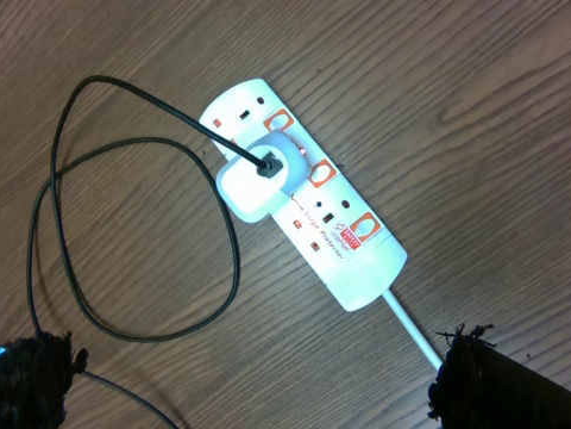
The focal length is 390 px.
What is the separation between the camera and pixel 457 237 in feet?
1.029

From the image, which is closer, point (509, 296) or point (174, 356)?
point (509, 296)

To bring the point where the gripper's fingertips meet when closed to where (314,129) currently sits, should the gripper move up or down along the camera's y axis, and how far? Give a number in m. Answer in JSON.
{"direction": "up", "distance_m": 0.107}

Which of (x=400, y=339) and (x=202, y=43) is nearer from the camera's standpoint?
(x=400, y=339)

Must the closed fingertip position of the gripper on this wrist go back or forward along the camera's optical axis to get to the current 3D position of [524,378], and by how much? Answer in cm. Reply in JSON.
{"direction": "back", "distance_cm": 2.2}

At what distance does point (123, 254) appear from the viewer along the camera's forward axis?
1.218 feet

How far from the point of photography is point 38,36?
1.250ft

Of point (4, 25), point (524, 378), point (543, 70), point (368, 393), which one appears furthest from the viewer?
point (4, 25)

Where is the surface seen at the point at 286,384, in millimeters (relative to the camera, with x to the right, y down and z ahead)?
(0, 151, 345)

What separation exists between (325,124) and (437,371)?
0.727 ft

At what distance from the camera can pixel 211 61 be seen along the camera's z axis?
13.64 inches

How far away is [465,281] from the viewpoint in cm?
31.3

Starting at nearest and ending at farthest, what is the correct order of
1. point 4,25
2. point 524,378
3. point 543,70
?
point 524,378, point 543,70, point 4,25

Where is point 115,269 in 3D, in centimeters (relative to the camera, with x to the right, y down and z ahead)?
(-16.9, 5.5, 37.4)

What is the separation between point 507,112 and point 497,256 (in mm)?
110

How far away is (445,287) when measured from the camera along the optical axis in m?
0.316

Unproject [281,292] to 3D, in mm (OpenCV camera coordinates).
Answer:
(-4, 69, 342)

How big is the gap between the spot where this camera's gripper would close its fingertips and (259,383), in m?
0.281

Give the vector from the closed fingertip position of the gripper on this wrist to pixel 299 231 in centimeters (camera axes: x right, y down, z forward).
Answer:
(1.7, -2.1, 21.7)

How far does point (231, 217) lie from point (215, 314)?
0.090m

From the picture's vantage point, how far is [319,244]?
309mm

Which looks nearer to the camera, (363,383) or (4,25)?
(363,383)

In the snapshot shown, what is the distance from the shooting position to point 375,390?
1.083ft

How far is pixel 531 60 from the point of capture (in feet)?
0.980

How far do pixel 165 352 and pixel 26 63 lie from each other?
331 millimetres

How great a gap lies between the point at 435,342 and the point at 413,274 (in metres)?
0.057

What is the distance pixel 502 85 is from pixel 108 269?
0.382m
